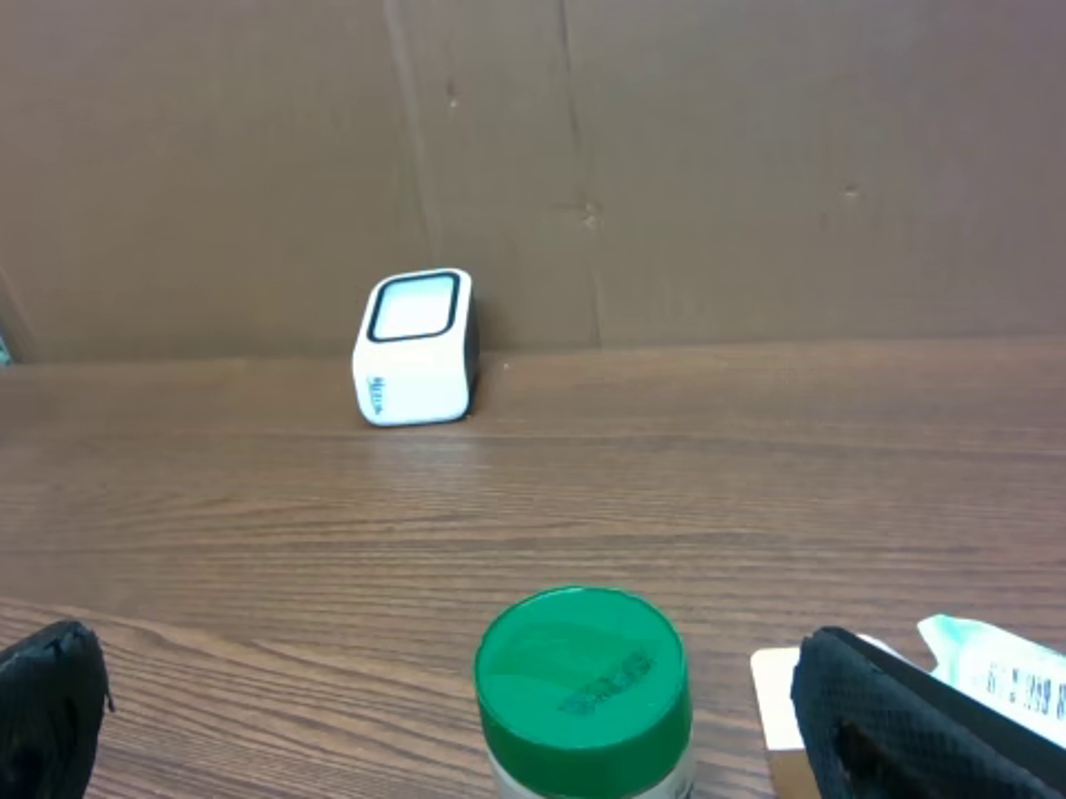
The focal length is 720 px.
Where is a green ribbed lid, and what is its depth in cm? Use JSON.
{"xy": [582, 669], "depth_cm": 21.8}
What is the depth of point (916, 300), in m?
0.528
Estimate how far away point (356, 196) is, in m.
0.666
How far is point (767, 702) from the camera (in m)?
0.283
